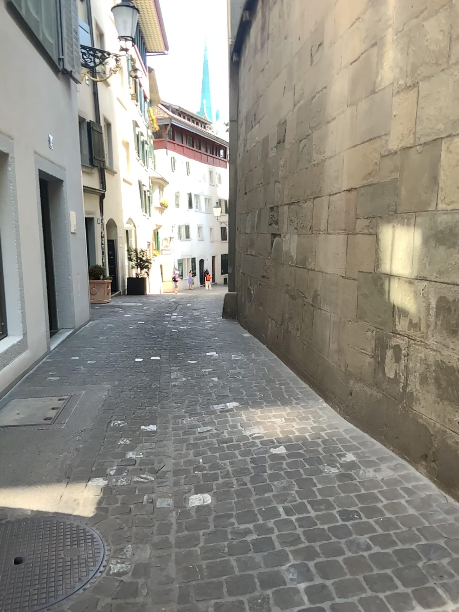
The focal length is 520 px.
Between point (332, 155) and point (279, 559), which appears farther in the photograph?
point (332, 155)

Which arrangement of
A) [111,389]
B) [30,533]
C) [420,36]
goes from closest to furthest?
[30,533] → [420,36] → [111,389]

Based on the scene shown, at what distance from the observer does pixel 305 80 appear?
4.58m

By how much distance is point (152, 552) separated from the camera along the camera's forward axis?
2.21m

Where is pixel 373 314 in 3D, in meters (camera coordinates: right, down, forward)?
(0.90, 0.05, 3.21)

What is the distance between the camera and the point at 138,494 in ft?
8.84

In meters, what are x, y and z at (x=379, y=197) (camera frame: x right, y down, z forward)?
(0.90, -0.66, 3.12)

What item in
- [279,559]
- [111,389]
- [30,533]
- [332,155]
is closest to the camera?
[279,559]

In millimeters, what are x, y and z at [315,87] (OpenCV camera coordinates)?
(714, -1809, 4266)

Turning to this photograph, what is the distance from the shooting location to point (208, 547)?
222 centimetres

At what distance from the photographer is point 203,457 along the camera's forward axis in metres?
3.10

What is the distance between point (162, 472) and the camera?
9.64 ft

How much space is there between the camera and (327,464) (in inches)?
114

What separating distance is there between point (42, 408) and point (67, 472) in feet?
3.78

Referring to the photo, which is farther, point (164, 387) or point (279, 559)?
point (164, 387)

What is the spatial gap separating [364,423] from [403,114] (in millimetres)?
1891

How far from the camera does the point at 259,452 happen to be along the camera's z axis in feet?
10.2

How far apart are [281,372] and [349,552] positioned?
2794mm

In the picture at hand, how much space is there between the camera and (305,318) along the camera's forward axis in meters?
4.53

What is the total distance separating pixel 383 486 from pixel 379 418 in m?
0.61

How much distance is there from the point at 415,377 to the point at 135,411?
2120mm

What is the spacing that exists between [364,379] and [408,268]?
882 millimetres
